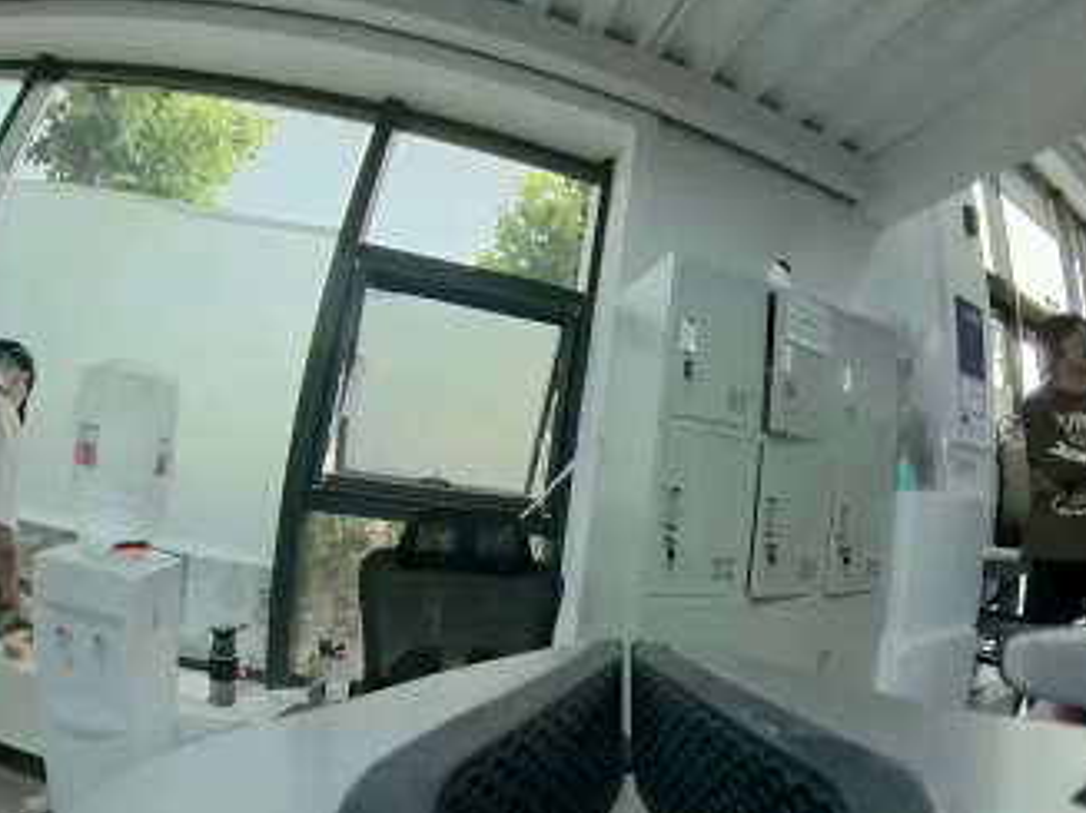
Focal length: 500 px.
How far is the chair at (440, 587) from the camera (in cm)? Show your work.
True size: about 49.8 cm
Opposite edges: (359, 607), (550, 561)
Size in pixels = sqrt((550 - 359)^2 + (607 - 561)^2) = 196 px
Depth = focal length * true size / size in pixels = 500 * 49.8 / 196 = 127.0 cm
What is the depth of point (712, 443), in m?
1.263
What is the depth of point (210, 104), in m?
1.507
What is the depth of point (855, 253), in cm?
216.1
